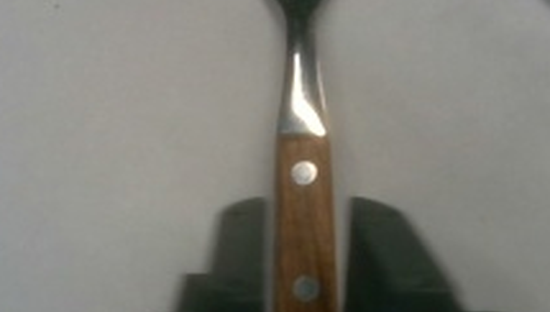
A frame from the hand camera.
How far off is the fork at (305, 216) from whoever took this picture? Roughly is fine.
111 mm.
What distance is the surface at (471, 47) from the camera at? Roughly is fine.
158 mm.
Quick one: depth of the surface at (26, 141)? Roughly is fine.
150 mm.
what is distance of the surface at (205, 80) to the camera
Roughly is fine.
156 mm.
